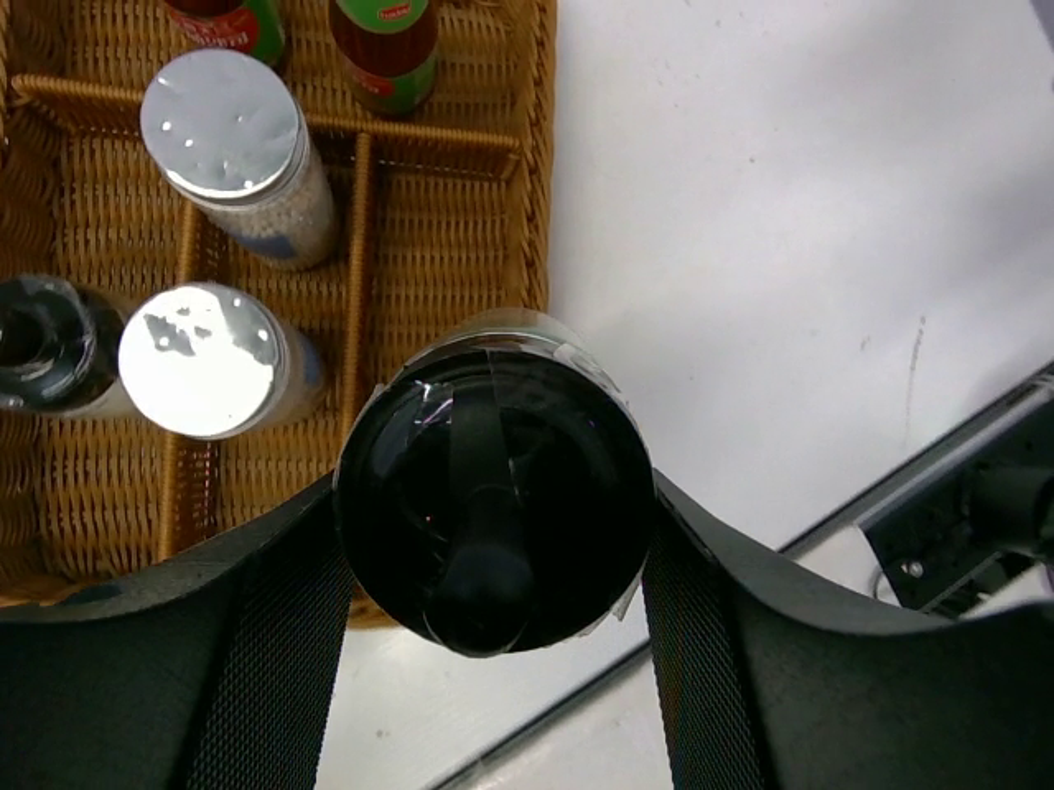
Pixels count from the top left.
Between the green label at pixel x=386, y=94 and the black cap at pixel x=496, y=486, the more distant from the lens is the green label.
The physical width of the black cap at pixel x=496, y=486 comes out to 0.057 m.
The brown wicker tray lies at roughly 0.399 m from the camera.
